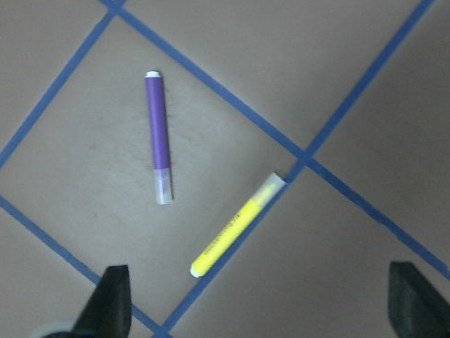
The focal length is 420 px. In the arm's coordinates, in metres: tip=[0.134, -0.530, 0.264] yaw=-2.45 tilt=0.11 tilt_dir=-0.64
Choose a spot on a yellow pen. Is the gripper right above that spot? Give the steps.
Yellow pen: at (272, 185)
Where the gripper would land: (245, 175)
Gap right in the image ≈ 0.026 m
Gap up in the image ≈ -0.009 m
Image right, in the arm's axes = (cos(yaw), sin(yaw)) = (cos(-2.45), sin(-2.45)) = (-0.770, -0.638)
Image up, in the arm's axes = (-sin(yaw), cos(yaw)) = (0.638, -0.770)
Move = gap right × image right + gap up × image up = 0.026 × (-0.770, -0.638) + (-0.009) × (0.638, -0.770) = (-0.026, -0.010) m
Target = tip + move = (0.134, -0.530) + (-0.026, -0.010) = (0.108, -0.540) m
Length of the move = √((-0.026)² + (-0.010)²) = 0.028 m
Lined up (within 0.02 m)? 0.028 ≥ 0.02, so no
